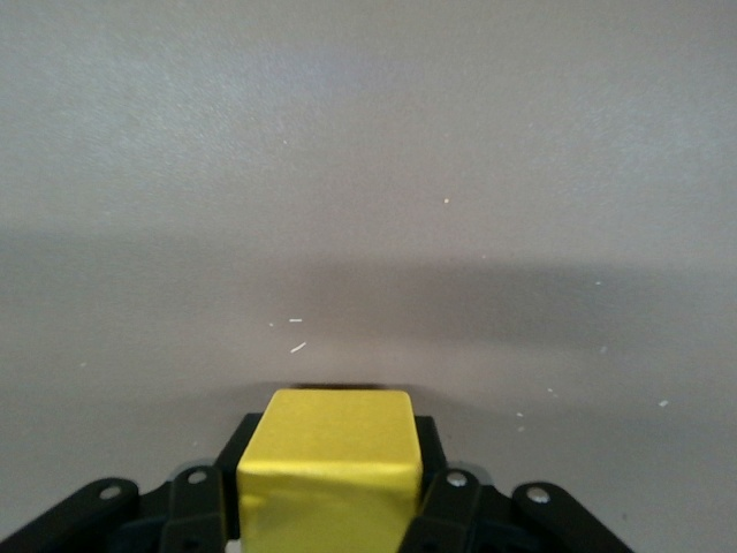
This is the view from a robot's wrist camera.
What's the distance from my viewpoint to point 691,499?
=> 18.7 centimetres.
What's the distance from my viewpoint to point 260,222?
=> 16.3 centimetres.
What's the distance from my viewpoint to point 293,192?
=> 16.2 centimetres.
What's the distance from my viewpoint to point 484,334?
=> 17.2 centimetres.
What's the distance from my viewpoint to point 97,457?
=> 17.8 centimetres.
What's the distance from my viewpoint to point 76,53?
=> 15.2 centimetres.
